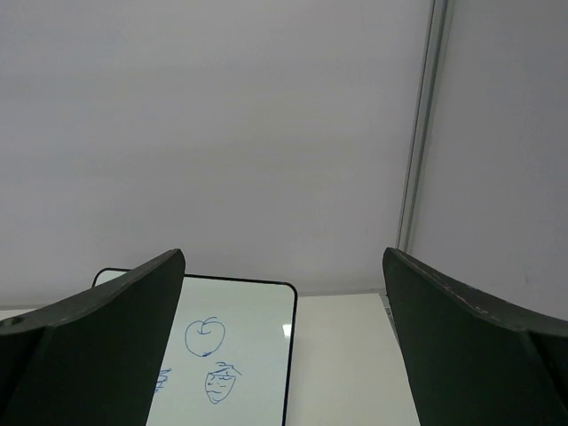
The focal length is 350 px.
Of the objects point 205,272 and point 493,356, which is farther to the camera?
point 205,272

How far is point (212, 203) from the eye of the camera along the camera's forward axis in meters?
0.80

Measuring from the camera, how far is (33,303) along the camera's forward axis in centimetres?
90.5

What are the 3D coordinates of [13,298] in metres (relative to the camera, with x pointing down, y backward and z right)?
(0.211, -0.897, -0.710)

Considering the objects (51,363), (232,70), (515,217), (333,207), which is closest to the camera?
(51,363)

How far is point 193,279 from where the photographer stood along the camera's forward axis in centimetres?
66.8

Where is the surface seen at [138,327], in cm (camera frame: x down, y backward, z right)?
(3.4, -10.5, -4.5)

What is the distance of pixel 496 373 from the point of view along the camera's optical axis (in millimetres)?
70

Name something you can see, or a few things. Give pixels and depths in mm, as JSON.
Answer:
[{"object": "whiteboard", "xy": [249, 356], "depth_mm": 600}]

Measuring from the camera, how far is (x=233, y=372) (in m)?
0.59

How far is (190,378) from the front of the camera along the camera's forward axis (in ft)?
1.96

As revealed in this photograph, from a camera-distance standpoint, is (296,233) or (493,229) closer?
(493,229)

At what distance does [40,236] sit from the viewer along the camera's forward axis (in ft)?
2.68

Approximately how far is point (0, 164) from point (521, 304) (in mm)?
1007

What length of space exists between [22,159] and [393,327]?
35.38 inches

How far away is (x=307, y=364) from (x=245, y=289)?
0.731ft

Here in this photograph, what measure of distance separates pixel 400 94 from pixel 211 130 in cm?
39.9

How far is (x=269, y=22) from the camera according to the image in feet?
2.10
